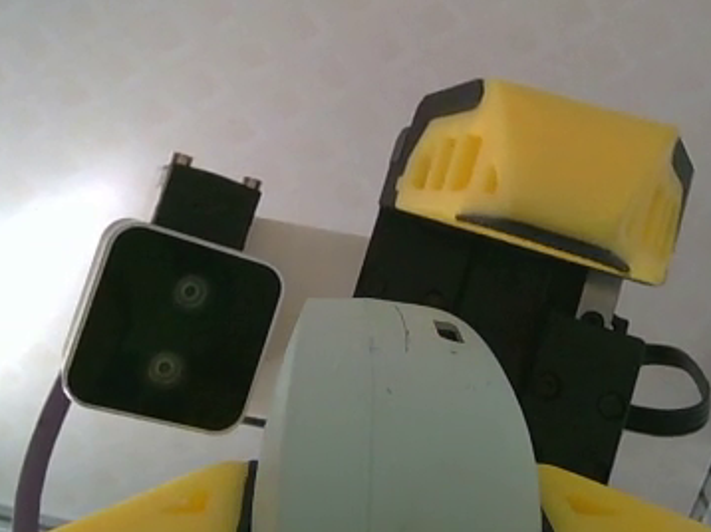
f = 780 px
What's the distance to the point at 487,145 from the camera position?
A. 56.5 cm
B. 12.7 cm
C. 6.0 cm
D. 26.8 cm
B
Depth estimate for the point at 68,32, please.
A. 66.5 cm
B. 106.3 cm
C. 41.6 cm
A
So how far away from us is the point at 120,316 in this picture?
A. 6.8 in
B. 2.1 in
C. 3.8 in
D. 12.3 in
A
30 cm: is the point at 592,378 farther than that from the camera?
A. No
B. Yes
A
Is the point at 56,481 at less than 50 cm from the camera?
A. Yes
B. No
B
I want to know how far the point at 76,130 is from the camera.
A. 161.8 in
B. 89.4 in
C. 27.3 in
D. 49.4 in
C
